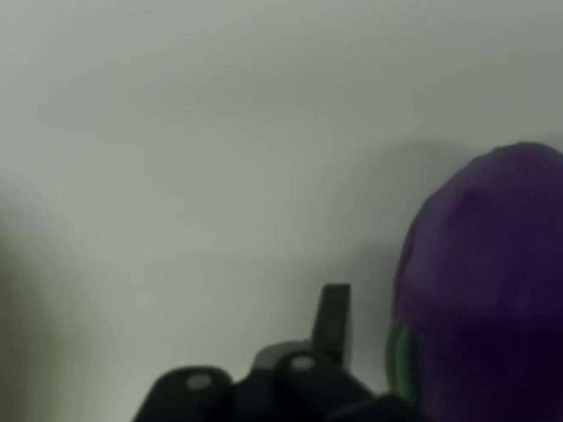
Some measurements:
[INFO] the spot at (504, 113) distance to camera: 20 centimetres.
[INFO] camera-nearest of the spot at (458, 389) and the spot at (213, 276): The spot at (458, 389).
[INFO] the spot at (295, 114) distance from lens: 21 centimetres.
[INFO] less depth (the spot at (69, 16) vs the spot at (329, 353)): The spot at (329, 353).
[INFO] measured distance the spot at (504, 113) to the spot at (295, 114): 7 centimetres.
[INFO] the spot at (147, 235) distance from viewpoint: 22 centimetres.
